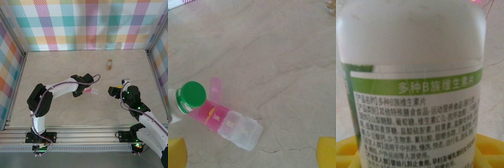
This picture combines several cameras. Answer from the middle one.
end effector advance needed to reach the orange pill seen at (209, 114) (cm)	17.6
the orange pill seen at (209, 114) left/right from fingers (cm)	left: 6.5
